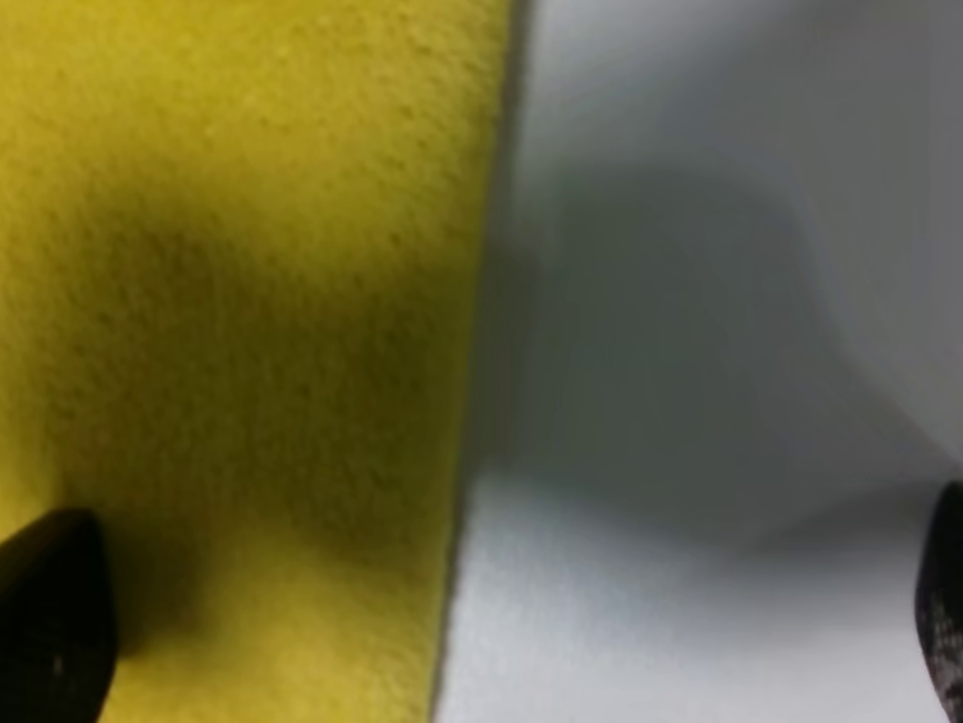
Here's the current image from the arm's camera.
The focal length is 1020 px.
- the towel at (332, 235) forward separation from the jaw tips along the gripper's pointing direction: 0.007 m
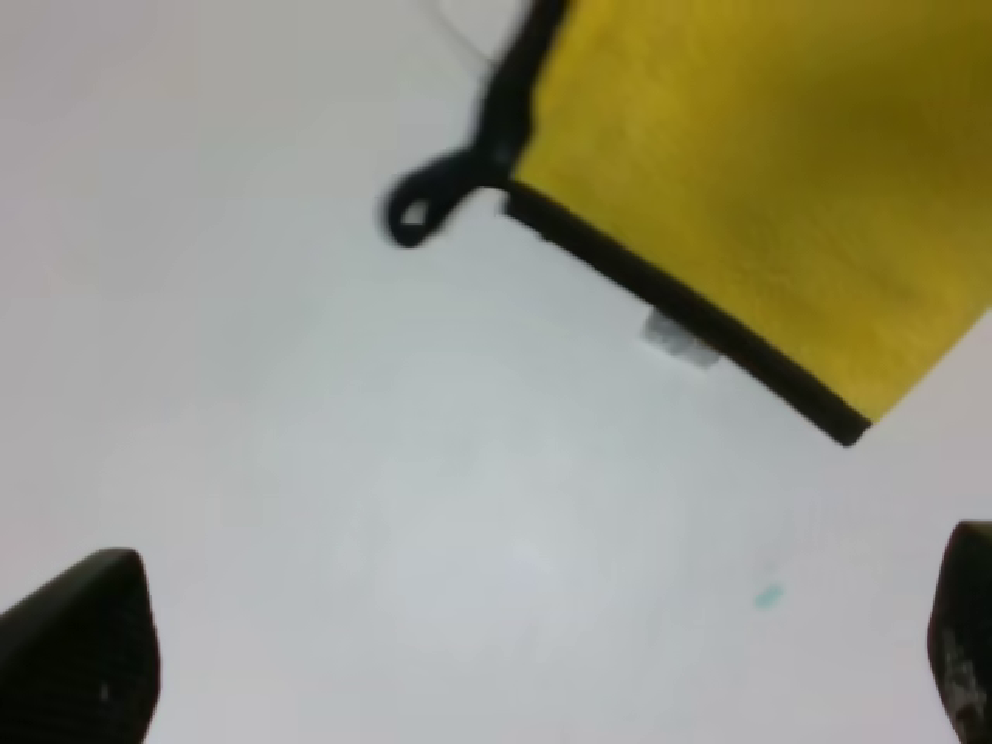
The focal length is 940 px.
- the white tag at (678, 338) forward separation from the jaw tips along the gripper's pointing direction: 0.184 m
